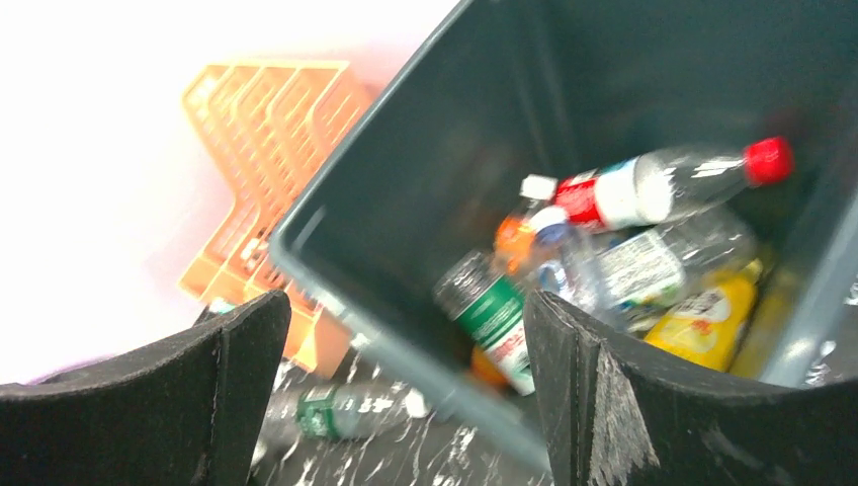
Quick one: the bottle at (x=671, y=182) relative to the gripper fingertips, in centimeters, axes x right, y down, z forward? [21.7, -7.3, 22.7]
